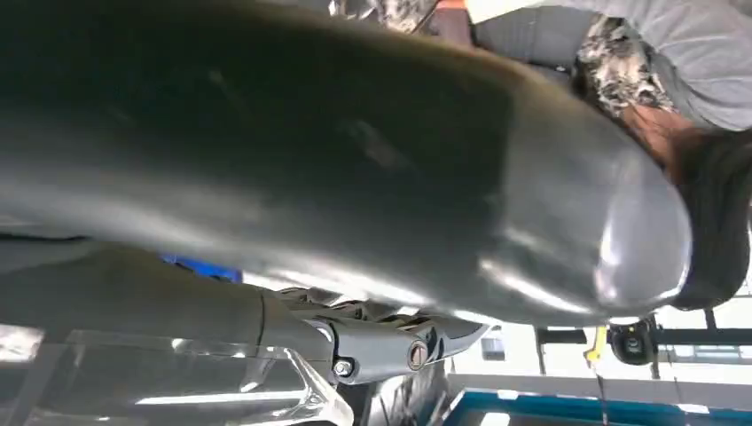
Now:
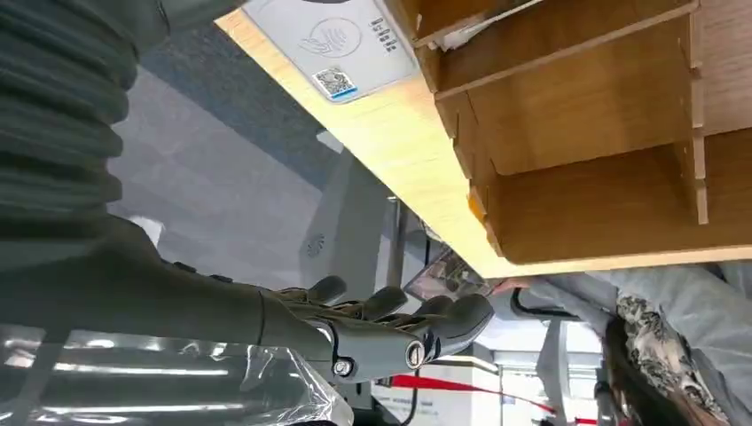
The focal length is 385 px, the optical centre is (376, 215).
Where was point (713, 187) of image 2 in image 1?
out of view
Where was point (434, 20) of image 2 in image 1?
out of view
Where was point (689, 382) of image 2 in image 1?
[645, 87]
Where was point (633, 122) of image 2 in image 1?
out of view
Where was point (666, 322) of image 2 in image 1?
[634, 36]
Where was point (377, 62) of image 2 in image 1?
out of view
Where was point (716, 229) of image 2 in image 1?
out of view
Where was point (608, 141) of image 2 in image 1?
out of view
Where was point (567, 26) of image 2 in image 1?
out of view
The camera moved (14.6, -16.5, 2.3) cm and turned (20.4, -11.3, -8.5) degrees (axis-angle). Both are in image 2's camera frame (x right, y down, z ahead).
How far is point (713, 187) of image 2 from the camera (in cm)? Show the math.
Match in image 1: out of view, so can't triangulate
Depth by eye ≈ 18.5 cm
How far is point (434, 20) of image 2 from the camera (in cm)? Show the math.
Match in image 1: out of view, so can't triangulate
Depth by eye ≈ 16.8 cm
